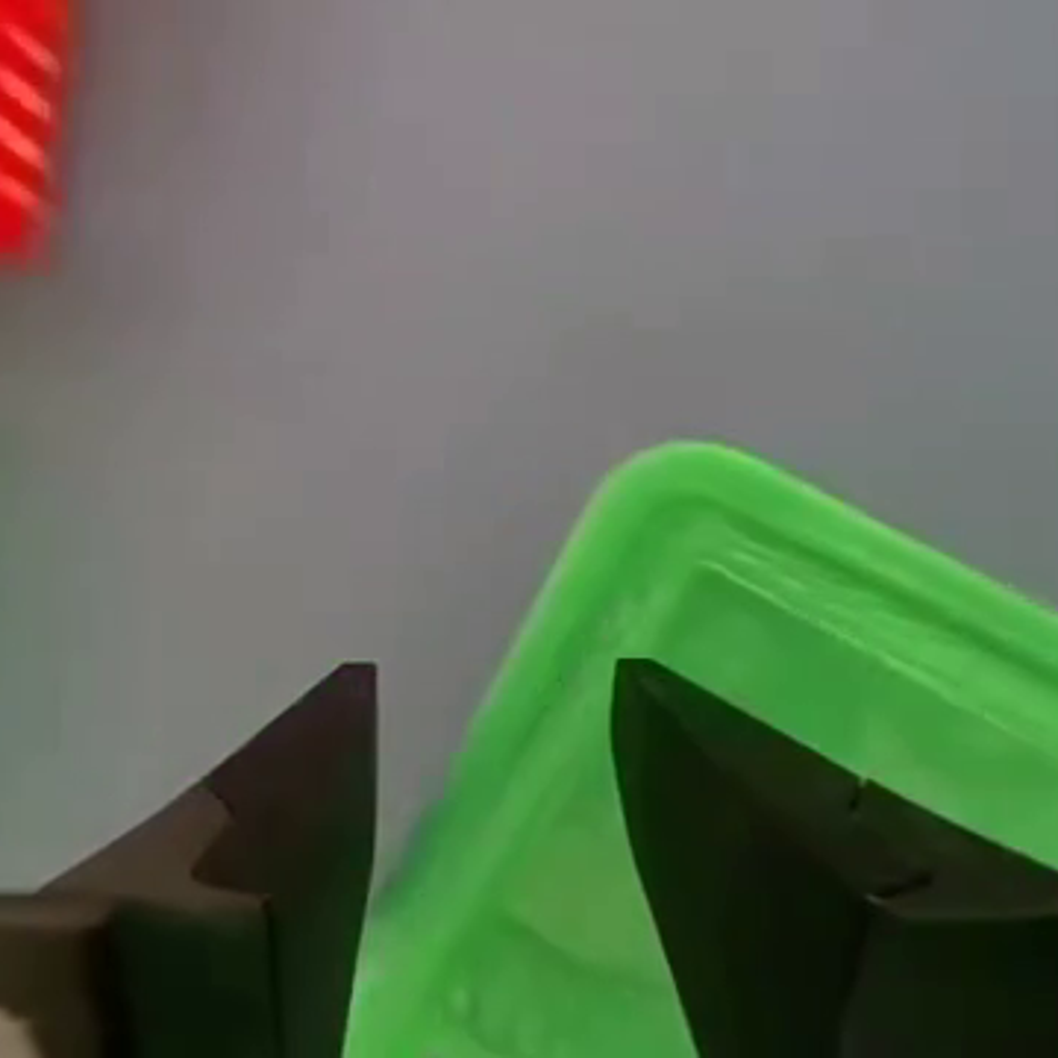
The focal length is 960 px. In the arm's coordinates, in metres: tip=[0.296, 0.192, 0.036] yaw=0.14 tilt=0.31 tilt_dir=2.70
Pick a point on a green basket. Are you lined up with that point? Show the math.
Green basket: pixel (968, 700)
Going straight down, the gripper lands at: (539, 606)
Offset right in the picture ≈ 0.058 m
Offset up in the picture ≈ -0.008 m
Picture right, in the arm's axes = (cos(yaw), sin(yaw)) = (cos(0.14), sin(0.14)) = (0.990, 0.140)
Picture up, in the arm's axes = (-sin(yaw), cos(yaw)) = (-0.140, 0.990)
Move = offset right · picture right + offset up · picture up = 0.058 · (0.990, 0.140) + (-0.008) · (-0.140, 0.990) = (0.059, 0.000) m
Goal = tip + move = (0.296, 0.192) + (0.059, 0.000) = (0.355, 0.192) m
Length of the move = √(0.059² + 0.000²) = 0.059 m
Lined up (within 0.02 m)? 0.059 ≥ 0.02, so no
